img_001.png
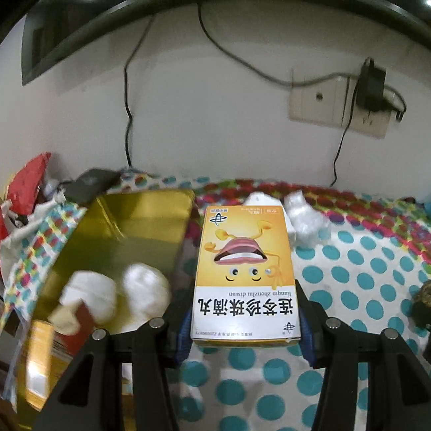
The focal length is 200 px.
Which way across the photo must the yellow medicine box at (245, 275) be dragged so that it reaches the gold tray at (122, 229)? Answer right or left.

left

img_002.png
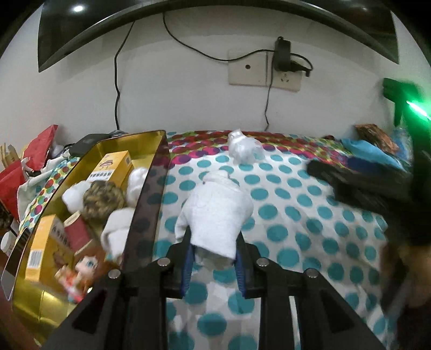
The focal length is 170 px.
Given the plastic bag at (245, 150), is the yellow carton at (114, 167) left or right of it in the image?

left

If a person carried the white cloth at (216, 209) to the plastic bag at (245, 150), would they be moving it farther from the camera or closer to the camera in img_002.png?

farther

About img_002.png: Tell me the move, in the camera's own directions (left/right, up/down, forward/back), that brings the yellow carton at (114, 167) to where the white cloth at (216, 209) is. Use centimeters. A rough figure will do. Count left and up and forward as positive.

-15, -5, -11

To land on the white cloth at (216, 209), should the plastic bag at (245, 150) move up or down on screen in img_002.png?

down

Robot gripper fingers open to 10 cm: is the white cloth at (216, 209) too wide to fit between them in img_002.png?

no

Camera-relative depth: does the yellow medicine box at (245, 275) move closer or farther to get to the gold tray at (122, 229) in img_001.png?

farther

